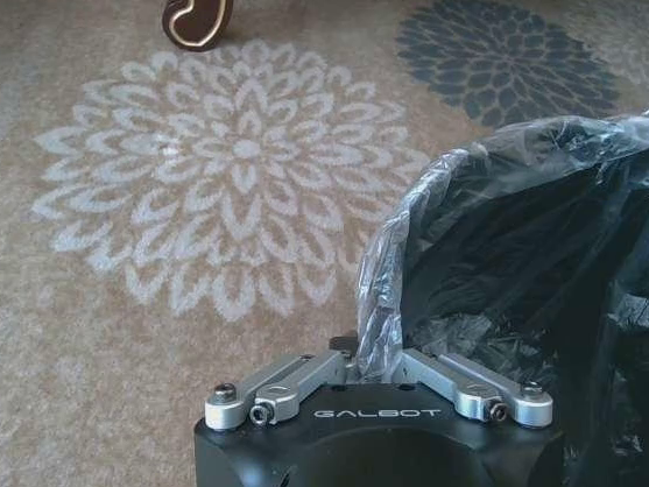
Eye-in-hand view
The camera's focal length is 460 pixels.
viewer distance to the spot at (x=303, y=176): 543 mm.
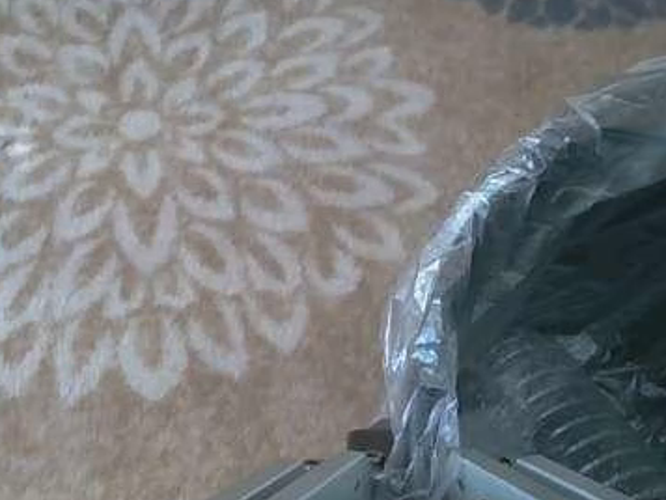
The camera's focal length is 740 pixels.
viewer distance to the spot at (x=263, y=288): 493 mm.
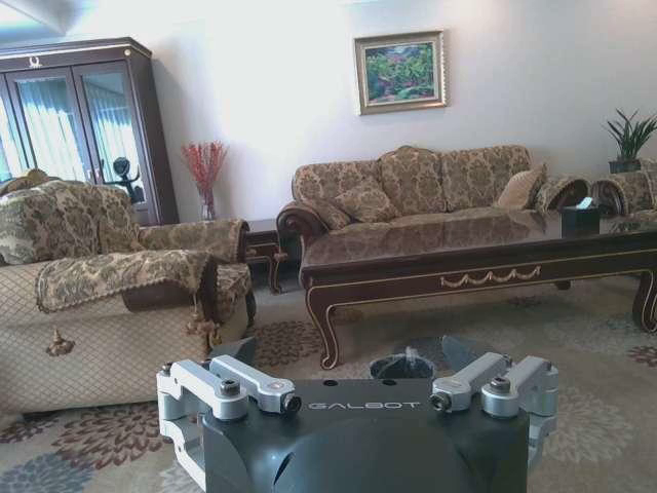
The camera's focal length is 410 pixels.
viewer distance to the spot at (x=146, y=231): 2374 mm.
